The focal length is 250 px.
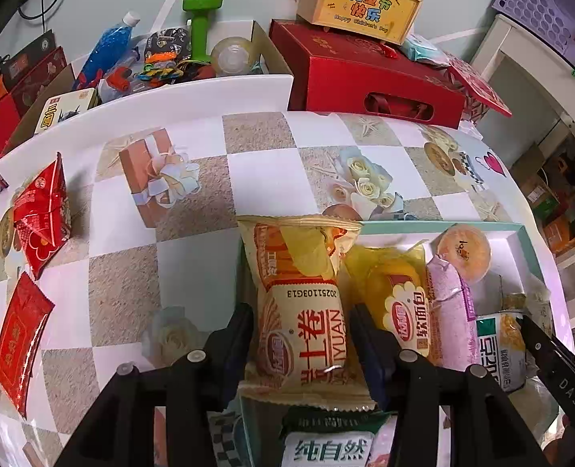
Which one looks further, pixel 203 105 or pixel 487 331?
pixel 203 105

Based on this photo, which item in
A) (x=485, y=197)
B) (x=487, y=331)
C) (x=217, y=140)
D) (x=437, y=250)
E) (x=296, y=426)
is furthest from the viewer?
(x=485, y=197)

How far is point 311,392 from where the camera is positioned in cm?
8.4

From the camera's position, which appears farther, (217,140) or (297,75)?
(297,75)

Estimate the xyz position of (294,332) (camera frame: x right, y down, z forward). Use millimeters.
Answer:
(3, 38, 89)

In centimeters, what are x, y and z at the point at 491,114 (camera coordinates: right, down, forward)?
(88.5, -54.5, 71.5)

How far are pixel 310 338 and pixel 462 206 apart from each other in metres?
0.23

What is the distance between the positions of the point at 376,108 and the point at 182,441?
1.325ft

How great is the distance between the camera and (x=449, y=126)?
37.5 centimetres

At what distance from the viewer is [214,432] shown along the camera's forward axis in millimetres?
106

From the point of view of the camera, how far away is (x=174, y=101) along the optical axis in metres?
0.20

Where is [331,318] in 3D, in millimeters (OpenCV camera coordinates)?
(17, 34, 94)

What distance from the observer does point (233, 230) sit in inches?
6.71

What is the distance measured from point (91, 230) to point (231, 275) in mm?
123

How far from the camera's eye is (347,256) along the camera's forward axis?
0.422 feet

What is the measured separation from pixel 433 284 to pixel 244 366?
109 mm

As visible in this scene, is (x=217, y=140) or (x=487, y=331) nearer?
(x=487, y=331)

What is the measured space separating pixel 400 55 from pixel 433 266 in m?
0.45

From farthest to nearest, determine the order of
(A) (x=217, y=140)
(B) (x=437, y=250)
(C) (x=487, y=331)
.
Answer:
1. (A) (x=217, y=140)
2. (B) (x=437, y=250)
3. (C) (x=487, y=331)

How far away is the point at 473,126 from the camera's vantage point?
432 millimetres

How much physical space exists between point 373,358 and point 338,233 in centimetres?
6.5

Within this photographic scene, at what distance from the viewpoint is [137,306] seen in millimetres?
136

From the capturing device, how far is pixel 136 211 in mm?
163
